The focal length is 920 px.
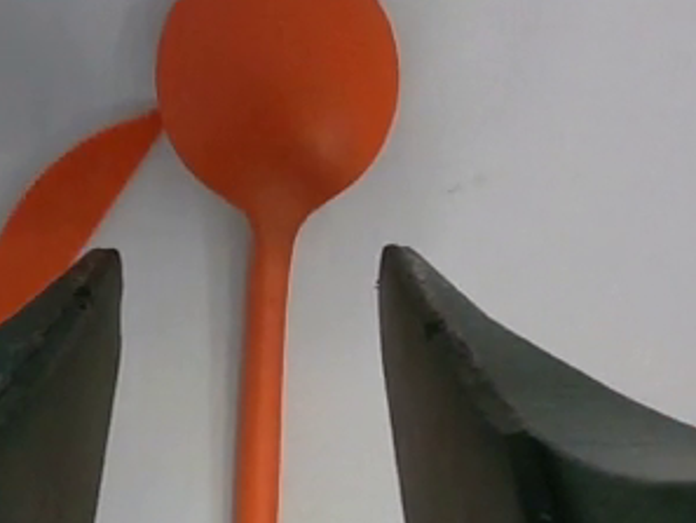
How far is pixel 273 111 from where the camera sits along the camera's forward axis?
0.490 feet

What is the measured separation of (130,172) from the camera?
15.6 cm

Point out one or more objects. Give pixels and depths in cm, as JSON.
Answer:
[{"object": "spoon", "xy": [277, 71], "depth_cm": 14.9}]

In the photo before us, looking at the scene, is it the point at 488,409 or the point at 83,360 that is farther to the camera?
the point at 83,360

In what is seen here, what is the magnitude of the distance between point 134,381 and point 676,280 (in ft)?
0.36

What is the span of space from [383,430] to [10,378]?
0.361 ft

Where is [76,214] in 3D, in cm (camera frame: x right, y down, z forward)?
(-4.7, -0.8, 15.5)

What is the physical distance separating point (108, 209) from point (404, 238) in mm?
55

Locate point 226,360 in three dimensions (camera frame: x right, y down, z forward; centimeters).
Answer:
(-2.3, 1.8, 17.6)

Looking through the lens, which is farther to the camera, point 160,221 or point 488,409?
point 160,221

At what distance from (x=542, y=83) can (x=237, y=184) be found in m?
0.06

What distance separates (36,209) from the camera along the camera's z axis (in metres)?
0.15

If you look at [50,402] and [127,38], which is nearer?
[50,402]

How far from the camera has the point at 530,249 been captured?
0.18 metres

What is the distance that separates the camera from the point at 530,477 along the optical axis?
7.2cm

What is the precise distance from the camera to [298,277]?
17.3cm

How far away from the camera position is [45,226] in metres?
0.15

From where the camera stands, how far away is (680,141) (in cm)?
18.0
